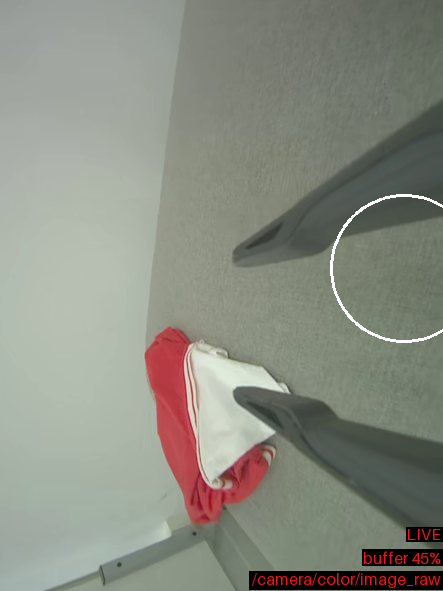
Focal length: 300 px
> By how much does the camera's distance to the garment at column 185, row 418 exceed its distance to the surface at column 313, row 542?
~8 cm
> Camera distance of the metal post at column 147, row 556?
~71 cm
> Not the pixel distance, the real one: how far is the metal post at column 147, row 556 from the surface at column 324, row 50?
~104 cm
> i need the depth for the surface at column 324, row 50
~23 cm
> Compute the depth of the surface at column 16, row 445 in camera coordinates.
~60 cm
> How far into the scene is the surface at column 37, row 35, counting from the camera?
~52 cm
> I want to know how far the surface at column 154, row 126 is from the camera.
~64 cm
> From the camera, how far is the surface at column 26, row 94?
~53 cm
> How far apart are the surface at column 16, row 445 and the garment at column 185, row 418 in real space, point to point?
~53 cm
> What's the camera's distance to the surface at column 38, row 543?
~65 cm
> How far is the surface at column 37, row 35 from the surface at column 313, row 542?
~80 cm
